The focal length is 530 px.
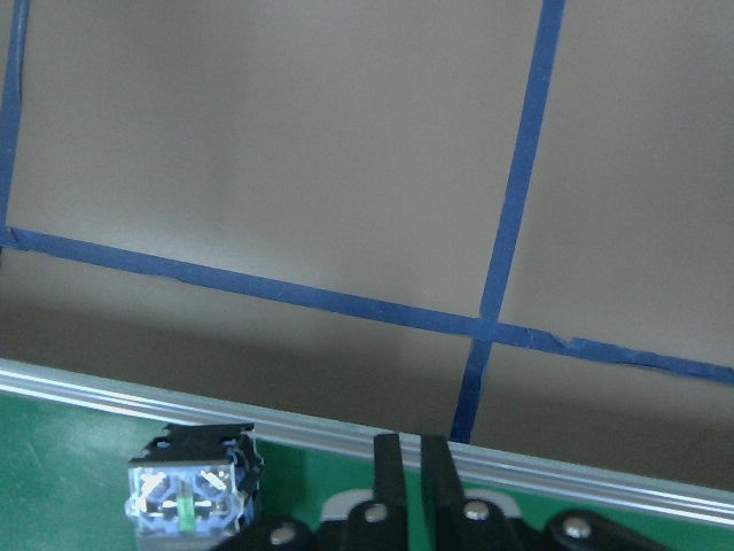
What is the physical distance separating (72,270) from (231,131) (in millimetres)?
104

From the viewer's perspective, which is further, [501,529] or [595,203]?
[595,203]

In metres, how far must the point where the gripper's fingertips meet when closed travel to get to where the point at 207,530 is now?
0.065

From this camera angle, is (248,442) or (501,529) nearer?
(501,529)

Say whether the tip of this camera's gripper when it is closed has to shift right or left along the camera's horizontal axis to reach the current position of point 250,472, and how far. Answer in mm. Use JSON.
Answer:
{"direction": "left", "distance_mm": 51}

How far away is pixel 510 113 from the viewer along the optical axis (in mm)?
245

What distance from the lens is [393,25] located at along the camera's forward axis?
24.2cm

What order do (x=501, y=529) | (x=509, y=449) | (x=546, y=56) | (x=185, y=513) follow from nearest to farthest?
(x=501, y=529)
(x=185, y=513)
(x=546, y=56)
(x=509, y=449)

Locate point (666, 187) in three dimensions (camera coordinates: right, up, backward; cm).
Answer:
(13.8, 4.2, -24.6)

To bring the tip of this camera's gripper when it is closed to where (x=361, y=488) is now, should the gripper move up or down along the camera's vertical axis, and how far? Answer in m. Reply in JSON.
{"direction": "down", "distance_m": 0.020}

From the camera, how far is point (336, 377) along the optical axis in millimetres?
263

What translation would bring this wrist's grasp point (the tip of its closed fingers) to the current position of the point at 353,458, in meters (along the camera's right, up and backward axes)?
(-0.018, -0.008, -0.033)

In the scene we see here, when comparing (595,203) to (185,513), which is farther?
(595,203)

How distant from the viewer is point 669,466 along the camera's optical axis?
0.861 feet

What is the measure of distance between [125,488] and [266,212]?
0.130 m

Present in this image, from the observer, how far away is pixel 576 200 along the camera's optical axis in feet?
0.815

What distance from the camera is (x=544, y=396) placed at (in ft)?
0.855

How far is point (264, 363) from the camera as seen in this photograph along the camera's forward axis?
26.3 centimetres

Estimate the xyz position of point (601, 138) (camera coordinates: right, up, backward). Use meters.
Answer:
(0.107, 0.064, -0.244)

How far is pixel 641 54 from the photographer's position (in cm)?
23.9

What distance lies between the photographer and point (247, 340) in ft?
0.860

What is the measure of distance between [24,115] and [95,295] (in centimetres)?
9.2

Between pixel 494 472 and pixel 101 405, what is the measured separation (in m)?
0.147

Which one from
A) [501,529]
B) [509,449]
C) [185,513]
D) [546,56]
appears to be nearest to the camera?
[501,529]

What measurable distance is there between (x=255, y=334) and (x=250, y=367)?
17 millimetres

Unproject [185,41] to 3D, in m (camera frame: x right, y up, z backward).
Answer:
(-0.085, 0.109, -0.246)

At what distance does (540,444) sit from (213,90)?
0.232m
